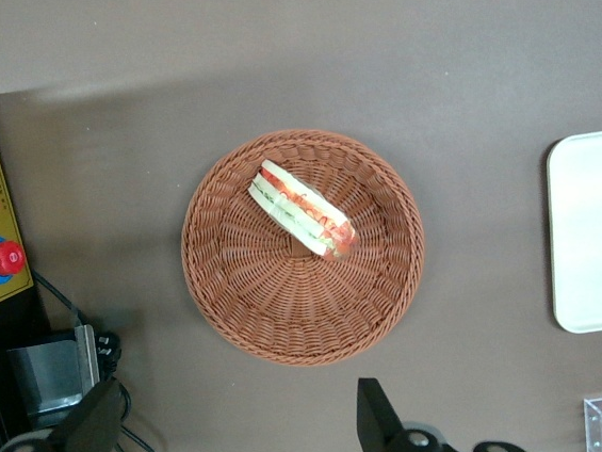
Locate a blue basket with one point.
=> I don't see any blue basket in this image.
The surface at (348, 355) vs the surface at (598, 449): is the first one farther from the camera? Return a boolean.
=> false
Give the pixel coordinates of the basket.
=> (274, 312)
